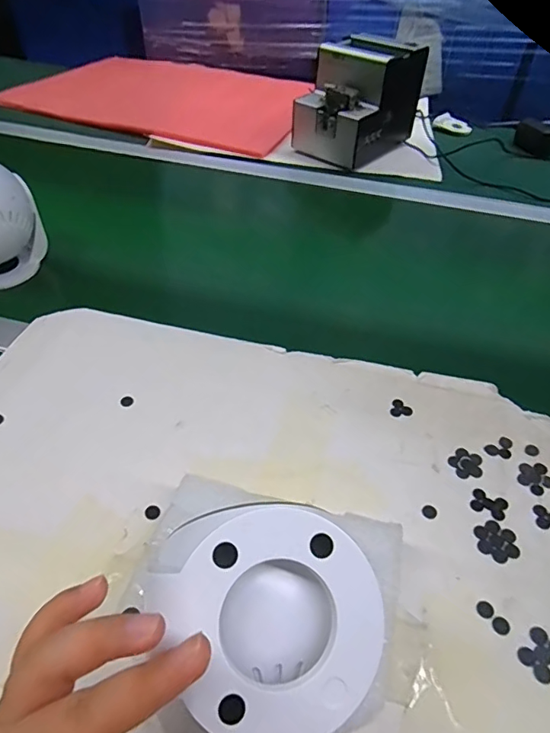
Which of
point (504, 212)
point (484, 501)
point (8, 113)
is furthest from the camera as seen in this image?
point (8, 113)

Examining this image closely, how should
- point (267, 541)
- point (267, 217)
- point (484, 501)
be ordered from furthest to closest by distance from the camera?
point (267, 217)
point (484, 501)
point (267, 541)

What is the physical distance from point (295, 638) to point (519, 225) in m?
1.269

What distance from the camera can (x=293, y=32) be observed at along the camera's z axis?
1.018 metres

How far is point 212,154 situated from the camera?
79.0 centimetres

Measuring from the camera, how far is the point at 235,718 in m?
0.180

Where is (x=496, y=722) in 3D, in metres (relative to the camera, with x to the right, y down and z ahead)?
(0.123, 0.198, 0.269)

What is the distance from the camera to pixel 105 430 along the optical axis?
395 millimetres

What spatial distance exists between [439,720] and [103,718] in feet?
0.671

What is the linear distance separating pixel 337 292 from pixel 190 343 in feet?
3.303

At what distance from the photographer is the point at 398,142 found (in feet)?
2.779

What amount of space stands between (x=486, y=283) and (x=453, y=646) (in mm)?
1182

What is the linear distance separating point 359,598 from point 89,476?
0.791 feet

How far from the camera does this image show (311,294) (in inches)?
56.62

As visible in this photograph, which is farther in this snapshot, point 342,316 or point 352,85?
point 342,316

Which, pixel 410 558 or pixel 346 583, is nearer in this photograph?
pixel 346 583

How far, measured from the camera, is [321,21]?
1.001 m

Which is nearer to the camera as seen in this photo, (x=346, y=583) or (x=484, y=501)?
(x=346, y=583)

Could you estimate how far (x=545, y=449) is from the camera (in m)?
0.393

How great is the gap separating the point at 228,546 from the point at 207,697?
5.3 cm

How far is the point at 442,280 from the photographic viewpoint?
4.293 feet

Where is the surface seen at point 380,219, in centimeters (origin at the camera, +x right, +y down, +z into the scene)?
(28.0, -39.2, 128.7)

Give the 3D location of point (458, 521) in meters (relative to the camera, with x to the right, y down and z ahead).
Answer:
(0.132, 0.112, 0.349)
